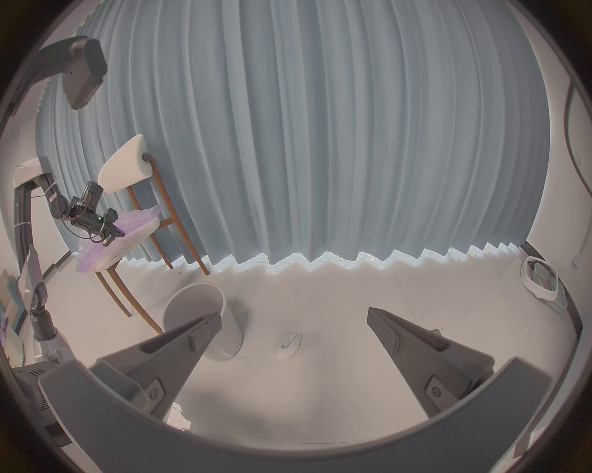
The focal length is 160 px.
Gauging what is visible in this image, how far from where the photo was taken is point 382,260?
2.699 feet

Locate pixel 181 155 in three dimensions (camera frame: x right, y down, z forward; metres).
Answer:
(-0.509, -0.365, 0.578)

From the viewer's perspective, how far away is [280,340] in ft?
1.70

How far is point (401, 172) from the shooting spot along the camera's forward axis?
1.846 feet

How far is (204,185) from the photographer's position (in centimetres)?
71.3

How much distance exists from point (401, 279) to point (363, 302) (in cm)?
26.4

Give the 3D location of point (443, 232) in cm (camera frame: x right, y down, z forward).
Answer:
(84.0, -2.3, 70.7)

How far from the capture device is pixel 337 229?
79.4 centimetres

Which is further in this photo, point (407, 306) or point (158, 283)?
point (158, 283)

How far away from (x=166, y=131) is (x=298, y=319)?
961mm

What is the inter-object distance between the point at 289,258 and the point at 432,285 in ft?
2.64

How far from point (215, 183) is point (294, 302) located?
0.62 meters

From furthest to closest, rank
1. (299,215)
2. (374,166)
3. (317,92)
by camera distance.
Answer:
(299,215) > (374,166) > (317,92)

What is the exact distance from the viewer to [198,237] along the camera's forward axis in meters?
0.85

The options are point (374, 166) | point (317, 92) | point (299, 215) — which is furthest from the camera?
point (299, 215)

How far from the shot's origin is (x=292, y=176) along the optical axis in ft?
2.22

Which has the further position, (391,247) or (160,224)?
(391,247)

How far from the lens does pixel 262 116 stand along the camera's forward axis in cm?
50.3

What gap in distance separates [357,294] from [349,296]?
0.126ft

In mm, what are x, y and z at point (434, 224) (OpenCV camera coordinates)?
(746, -68, 689)

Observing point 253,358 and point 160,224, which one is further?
point 160,224

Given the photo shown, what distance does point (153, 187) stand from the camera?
2.106 feet

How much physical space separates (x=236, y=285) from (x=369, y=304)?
0.66 meters
